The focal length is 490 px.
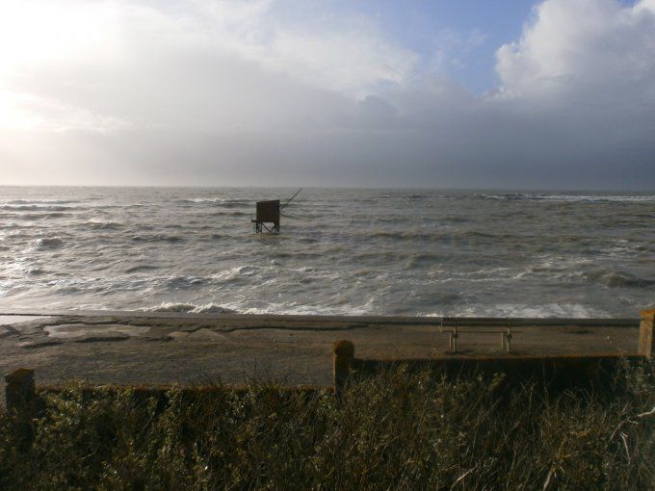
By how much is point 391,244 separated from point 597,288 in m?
11.5

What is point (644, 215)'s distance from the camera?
44250 millimetres

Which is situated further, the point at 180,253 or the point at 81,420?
the point at 180,253

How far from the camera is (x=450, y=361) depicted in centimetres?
521

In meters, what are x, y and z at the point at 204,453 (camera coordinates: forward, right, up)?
(3.27, -0.81, -1.38)

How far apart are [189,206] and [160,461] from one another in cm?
5583

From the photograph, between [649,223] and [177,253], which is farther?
[649,223]

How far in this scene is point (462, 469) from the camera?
2875 millimetres

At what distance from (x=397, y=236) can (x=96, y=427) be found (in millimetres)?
25123

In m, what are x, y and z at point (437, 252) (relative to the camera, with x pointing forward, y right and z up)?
(21.11, 4.73, -0.31)

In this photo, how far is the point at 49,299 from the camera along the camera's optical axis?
42.6ft

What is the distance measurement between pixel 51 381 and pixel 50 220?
3736 cm

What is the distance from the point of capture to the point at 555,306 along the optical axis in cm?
1201

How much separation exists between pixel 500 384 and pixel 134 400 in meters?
3.51

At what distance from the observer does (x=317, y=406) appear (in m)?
3.76

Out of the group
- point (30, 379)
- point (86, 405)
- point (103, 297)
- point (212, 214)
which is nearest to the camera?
point (86, 405)

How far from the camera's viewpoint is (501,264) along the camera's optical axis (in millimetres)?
18094

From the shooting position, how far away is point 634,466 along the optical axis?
3.00m

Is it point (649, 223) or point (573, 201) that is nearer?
point (649, 223)

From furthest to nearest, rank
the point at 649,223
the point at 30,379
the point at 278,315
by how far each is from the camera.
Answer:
the point at 649,223, the point at 278,315, the point at 30,379

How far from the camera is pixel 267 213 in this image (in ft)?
94.2

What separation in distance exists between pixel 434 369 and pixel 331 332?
169 inches

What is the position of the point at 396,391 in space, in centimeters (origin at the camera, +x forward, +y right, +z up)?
(380, 53, -113)
